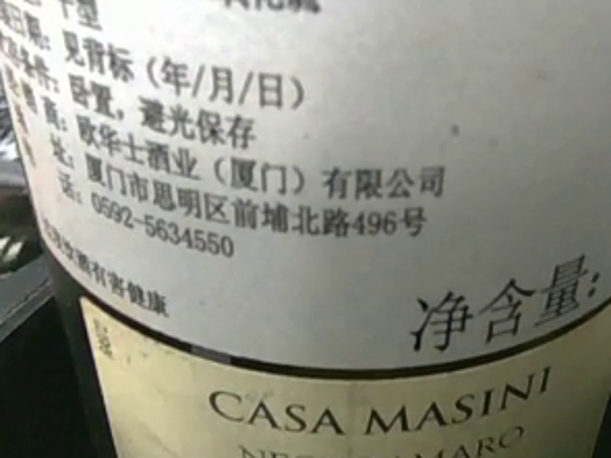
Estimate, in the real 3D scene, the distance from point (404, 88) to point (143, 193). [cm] 2.3 centimeters
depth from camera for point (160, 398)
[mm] 80 millimeters
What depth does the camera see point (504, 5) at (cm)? 5.0 centimeters
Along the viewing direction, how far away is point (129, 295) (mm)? 73 millimeters
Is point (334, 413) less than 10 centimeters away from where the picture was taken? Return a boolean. true
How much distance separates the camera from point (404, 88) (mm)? 53 millimeters
